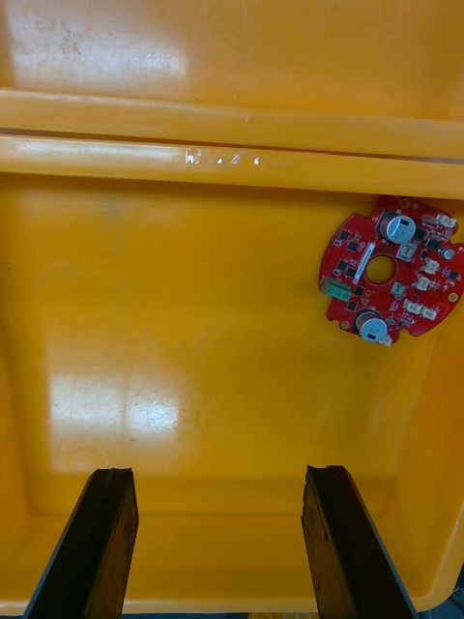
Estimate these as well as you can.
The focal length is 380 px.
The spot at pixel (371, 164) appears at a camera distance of 16.5 cm.
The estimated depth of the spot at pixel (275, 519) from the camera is 31.6 cm.
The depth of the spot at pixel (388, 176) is 16.7 cm.
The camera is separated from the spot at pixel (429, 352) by 27.2 cm.
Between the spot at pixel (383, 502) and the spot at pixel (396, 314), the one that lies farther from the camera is the spot at pixel (383, 502).
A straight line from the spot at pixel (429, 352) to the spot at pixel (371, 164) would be 16.7 cm long.
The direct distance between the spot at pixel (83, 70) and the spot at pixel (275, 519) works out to 35.0 cm.
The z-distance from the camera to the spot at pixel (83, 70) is 20.4 cm.
